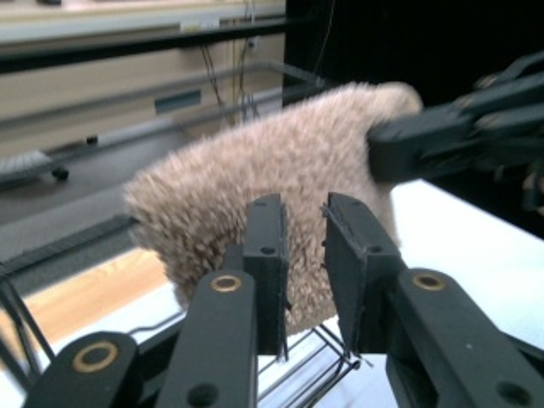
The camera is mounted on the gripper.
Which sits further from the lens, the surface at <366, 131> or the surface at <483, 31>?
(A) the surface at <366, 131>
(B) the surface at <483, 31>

B

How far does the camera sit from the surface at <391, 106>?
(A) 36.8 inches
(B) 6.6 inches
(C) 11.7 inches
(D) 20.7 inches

B

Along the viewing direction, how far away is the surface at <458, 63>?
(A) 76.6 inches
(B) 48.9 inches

B

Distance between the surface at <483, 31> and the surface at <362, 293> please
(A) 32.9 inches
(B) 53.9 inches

B

